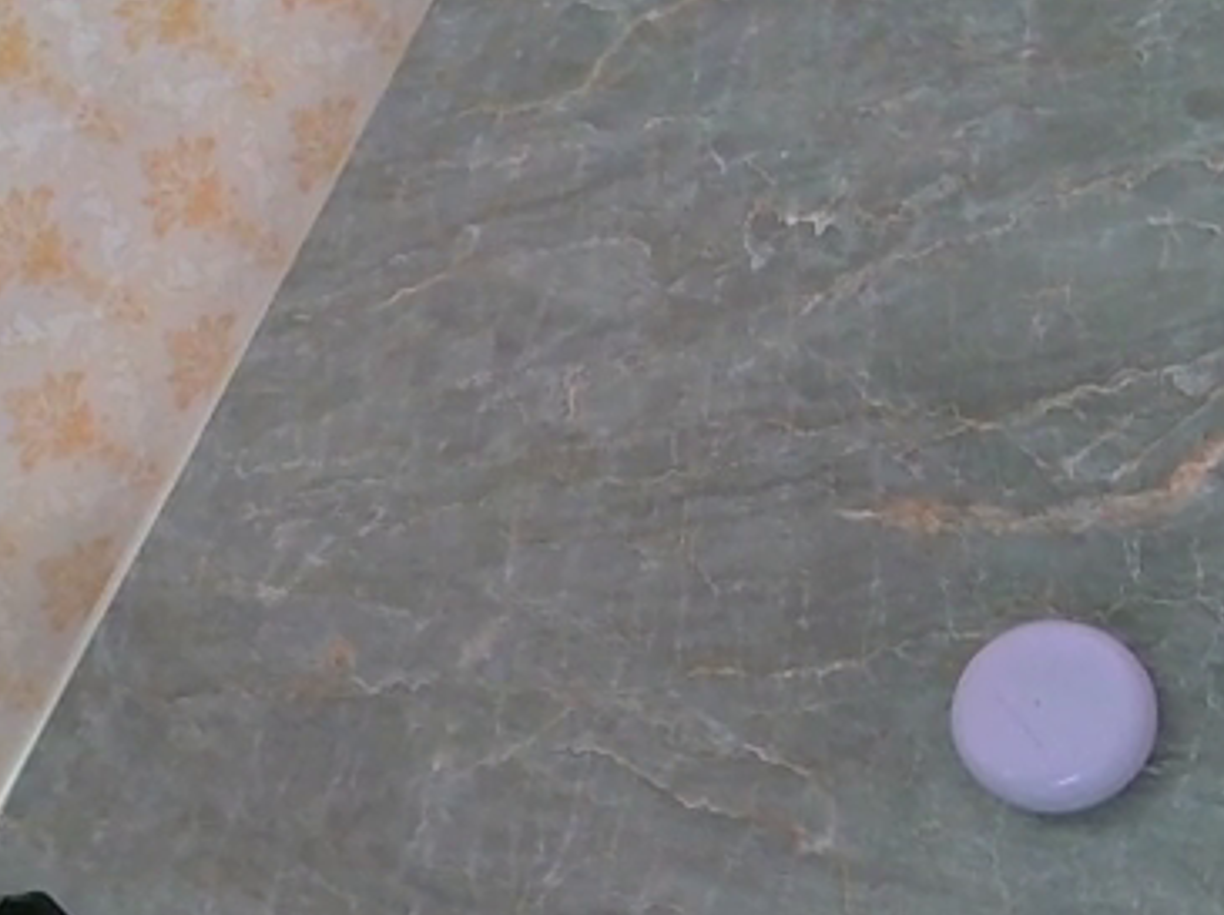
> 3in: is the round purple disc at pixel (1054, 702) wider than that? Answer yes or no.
no
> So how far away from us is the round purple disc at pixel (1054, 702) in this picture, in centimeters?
32.5cm
